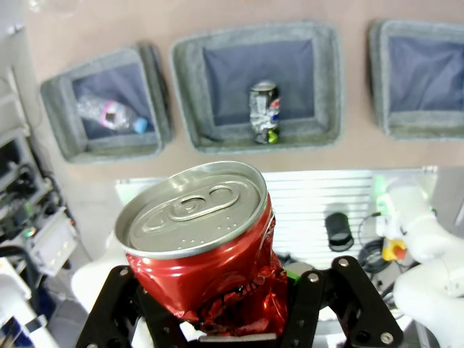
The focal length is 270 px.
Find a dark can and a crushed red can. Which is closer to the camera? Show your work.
Dark can: at (264, 98), depth ≈ 45.1 cm
Crushed red can: at (196, 235), depth ≈ 9.2 cm
Depths: 9.2 < 45.1
Closer: crushed red can
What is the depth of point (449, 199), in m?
1.485
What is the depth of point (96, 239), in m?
2.294
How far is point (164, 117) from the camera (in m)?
0.517
